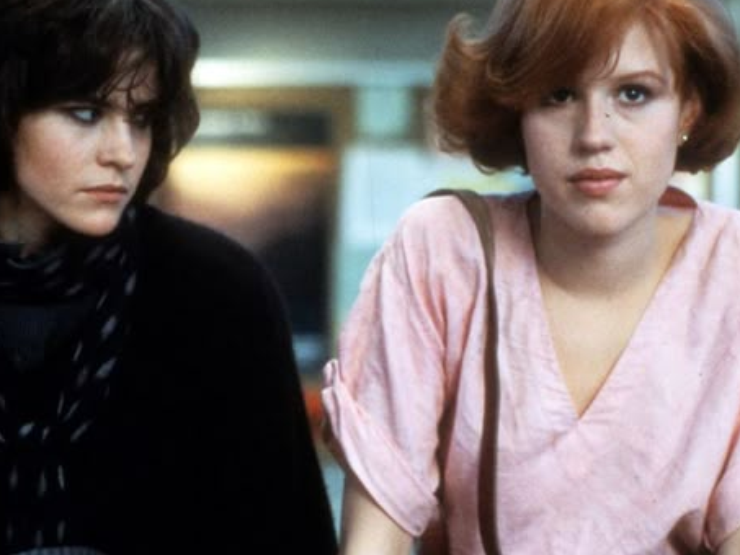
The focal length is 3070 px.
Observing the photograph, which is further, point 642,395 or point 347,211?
point 347,211

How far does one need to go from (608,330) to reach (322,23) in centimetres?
433

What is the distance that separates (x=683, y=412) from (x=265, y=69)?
4.90 meters

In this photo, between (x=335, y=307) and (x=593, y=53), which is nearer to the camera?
(x=593, y=53)

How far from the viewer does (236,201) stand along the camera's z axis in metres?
9.47

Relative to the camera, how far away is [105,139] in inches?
161

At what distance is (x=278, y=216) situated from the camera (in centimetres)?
1005

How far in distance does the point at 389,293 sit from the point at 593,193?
403 mm

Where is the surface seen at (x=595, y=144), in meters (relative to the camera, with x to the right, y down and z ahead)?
(0.28, -0.17, 3.85)

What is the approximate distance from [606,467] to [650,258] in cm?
32

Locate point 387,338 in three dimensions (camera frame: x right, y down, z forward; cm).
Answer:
(2, 8, 411)

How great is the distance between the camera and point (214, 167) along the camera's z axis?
9965mm

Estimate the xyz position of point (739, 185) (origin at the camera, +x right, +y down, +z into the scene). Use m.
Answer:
(1.25, -0.31, 10.46)

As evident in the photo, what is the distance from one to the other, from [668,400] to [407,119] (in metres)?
6.02

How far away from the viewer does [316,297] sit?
9.87 metres

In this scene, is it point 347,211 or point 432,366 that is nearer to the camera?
point 432,366

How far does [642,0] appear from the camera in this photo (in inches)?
153

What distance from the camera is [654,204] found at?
401cm

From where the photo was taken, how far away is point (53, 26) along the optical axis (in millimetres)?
4024

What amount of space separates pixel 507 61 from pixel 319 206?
620cm

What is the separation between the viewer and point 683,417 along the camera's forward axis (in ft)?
13.2
